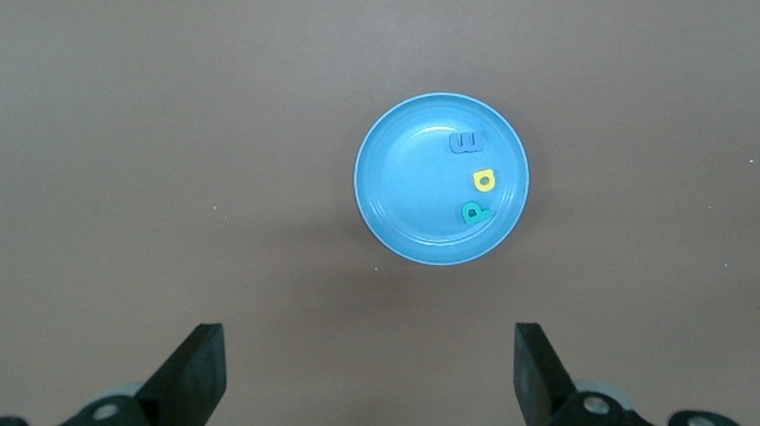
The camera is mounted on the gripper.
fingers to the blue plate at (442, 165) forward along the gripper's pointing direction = 16.2 in
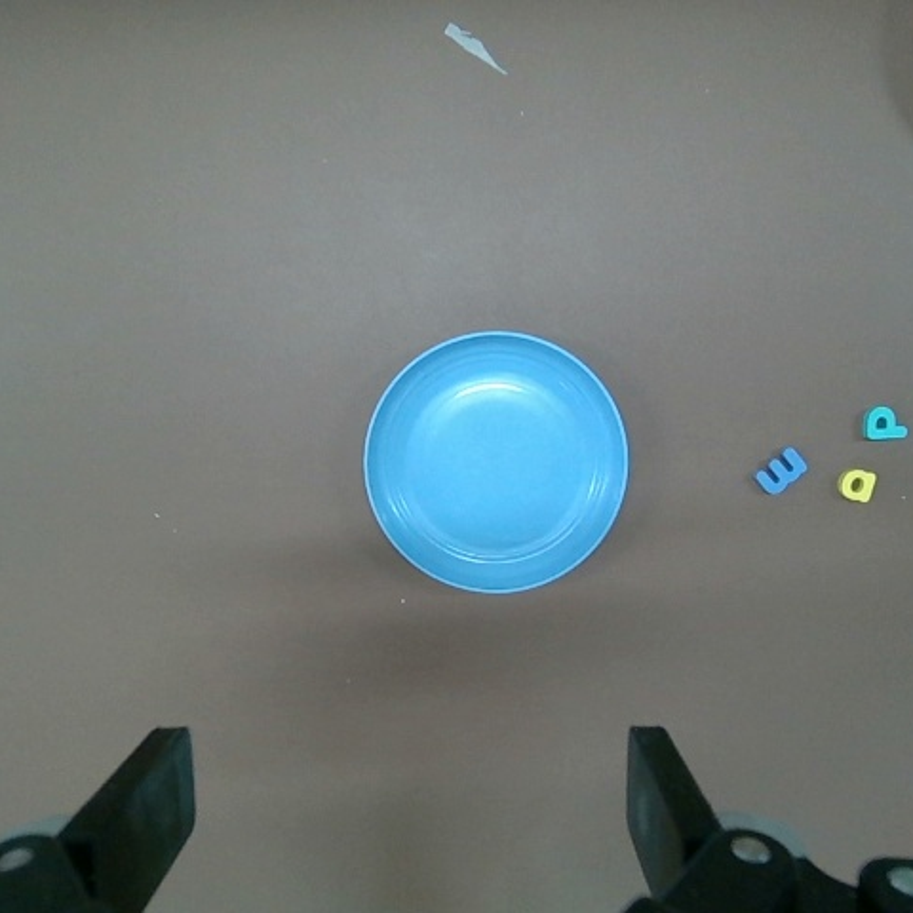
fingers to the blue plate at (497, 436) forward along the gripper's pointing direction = 16.1 in
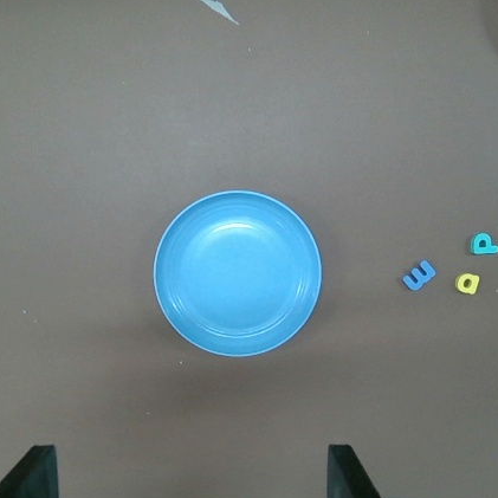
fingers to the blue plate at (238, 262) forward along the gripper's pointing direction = 15.6 in
